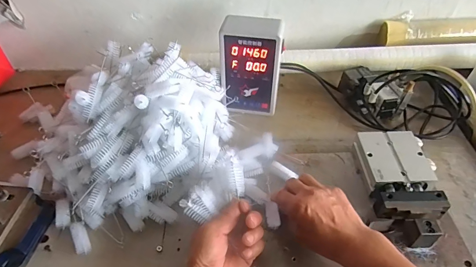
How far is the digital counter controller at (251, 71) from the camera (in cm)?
61.1
